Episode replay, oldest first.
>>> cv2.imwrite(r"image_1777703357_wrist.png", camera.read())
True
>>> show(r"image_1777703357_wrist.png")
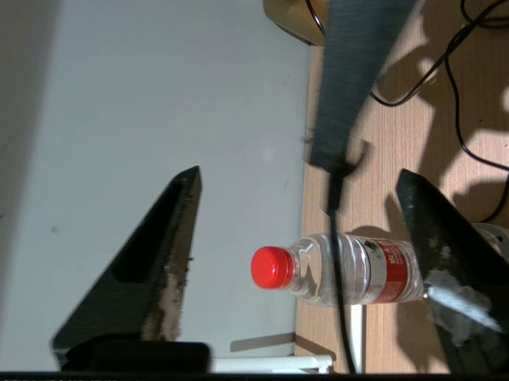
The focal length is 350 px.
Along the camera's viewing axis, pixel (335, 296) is 29.5 centimeters out.
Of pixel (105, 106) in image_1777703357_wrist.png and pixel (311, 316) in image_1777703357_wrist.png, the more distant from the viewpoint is pixel (311, 316) in image_1777703357_wrist.png.
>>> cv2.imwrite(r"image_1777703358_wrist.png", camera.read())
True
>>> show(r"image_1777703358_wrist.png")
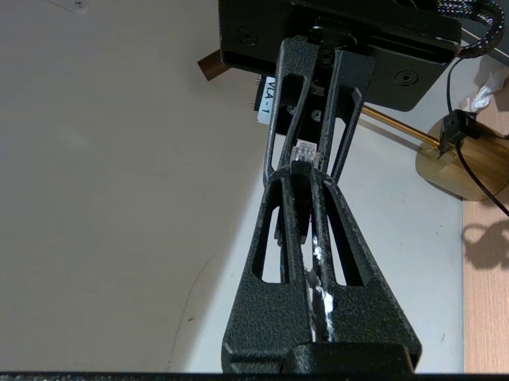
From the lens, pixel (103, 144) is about 45.3 centimeters away.
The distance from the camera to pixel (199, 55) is 57.2 centimeters.
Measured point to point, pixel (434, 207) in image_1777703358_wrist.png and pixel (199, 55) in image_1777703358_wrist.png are 48.7 centimeters apart.
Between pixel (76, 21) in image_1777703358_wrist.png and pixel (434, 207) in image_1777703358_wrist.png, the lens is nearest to pixel (76, 21) in image_1777703358_wrist.png.
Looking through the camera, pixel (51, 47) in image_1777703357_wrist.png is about 38.5 centimeters away.
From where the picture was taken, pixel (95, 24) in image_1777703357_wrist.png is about 41.6 centimeters away.
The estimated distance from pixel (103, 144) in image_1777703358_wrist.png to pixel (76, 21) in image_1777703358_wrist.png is 21.4 centimeters.
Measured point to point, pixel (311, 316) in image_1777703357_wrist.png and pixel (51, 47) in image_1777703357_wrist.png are 48.7 centimeters apart.
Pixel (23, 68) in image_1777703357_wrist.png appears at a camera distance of 36.6 centimeters.
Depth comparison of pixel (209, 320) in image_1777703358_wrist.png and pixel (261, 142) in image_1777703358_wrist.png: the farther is pixel (261, 142) in image_1777703358_wrist.png.
